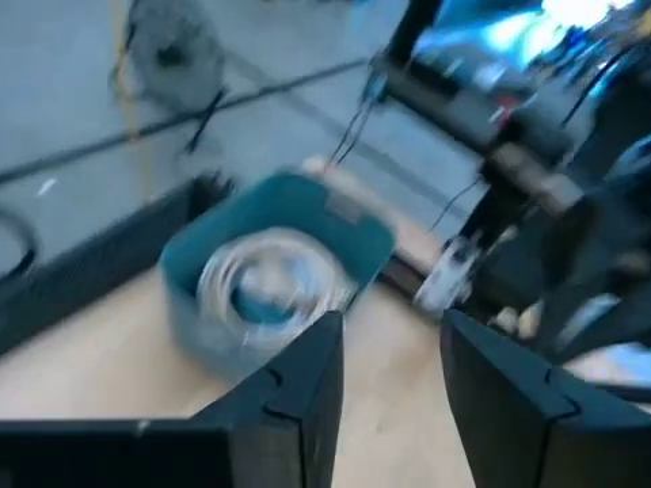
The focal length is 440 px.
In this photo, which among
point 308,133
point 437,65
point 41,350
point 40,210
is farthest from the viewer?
point 308,133

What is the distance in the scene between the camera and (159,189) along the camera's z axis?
1920 millimetres

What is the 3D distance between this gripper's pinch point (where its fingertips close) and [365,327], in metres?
0.500

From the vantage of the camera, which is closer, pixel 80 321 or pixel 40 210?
pixel 80 321

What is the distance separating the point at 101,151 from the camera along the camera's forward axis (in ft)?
6.493

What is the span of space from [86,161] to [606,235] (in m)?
2.086

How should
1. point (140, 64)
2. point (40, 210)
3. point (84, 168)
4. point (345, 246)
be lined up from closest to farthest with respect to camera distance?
1. point (345, 246)
2. point (40, 210)
3. point (84, 168)
4. point (140, 64)

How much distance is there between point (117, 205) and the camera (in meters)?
1.783

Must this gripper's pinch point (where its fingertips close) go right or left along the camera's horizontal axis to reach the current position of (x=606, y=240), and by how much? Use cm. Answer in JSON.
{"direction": "right", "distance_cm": 10.7}

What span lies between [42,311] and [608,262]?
504mm

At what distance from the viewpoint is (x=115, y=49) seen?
2611mm

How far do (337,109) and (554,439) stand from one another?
3.012 metres

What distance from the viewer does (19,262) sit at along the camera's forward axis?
143.4 cm

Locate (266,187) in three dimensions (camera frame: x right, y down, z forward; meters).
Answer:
(-0.075, -0.072, 0.572)

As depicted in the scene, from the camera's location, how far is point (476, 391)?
3.21 inches

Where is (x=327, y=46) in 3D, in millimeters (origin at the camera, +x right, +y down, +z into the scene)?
(21, -1635, 3649)

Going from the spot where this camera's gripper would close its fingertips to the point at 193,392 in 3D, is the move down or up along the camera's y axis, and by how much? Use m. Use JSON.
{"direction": "down", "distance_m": 0.136}

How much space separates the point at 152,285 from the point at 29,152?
66.58 inches

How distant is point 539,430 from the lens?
59mm

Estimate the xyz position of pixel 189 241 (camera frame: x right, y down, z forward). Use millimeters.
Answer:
(-142, -2, 468)

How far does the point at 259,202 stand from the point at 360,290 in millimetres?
172

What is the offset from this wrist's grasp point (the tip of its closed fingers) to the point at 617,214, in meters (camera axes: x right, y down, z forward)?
(0.112, -0.033, 0.076)

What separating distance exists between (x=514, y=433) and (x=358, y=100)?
322.0cm

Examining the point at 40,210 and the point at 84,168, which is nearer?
the point at 40,210

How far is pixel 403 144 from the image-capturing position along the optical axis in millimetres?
2835

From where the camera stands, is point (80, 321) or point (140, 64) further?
point (140, 64)

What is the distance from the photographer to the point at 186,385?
46.9 centimetres
